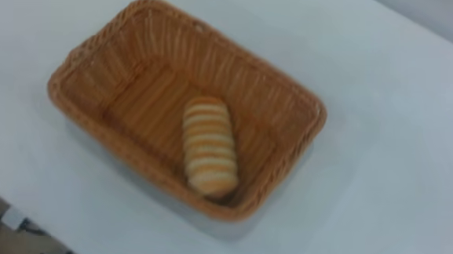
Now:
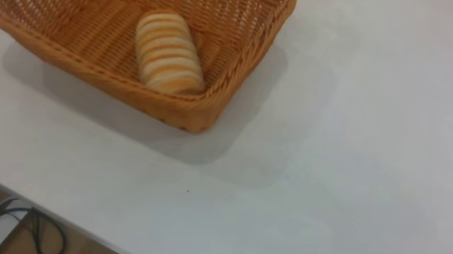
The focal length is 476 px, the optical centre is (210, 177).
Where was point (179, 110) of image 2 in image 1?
[216, 219]
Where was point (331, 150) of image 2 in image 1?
[339, 242]
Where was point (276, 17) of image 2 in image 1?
[306, 135]
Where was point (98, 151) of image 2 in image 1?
[144, 223]
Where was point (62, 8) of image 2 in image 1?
[119, 79]
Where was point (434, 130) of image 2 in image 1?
[430, 231]
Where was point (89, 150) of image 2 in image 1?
[137, 221]
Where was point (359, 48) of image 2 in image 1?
[378, 141]
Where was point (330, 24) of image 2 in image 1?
[355, 112]
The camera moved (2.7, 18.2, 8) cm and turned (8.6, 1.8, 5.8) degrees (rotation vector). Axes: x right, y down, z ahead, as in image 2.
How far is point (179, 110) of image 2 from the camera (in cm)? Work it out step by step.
Same point in image 1: (216, 219)
Lens distortion: small
With the camera's turn undone = (216, 219) rotated by (-8.6, -1.8, -5.8) degrees = (209, 292)
Disparity in y = 292 - 110 = 182 px
Pixels from centre = 292 - 177 = 115 px
Depth = (focal length · move down - pixels from centre · move ahead) / disparity = (476 · 18.2 - 115 · 8) / 182 = (8663.2 - 920) / 182 = 7743.2 / 182 = 42.5 cm
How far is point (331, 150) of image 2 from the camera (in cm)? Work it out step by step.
Same point in image 1: (339, 242)
Lens distortion: small
With the camera's turn undone = (339, 242) rotated by (-8.6, -1.8, -5.8) degrees = (336, 303)
Disparity in y = 303 - 150 = 153 px
Pixels from centre = 303 - 177 = 126 px
Depth = (focal length · move down - pixels from centre · move ahead) / disparity = (476 · 18.2 - 126 · 8) / 153 = (8663.2 - 1008) / 153 = 7655.2 / 153 = 50.0 cm
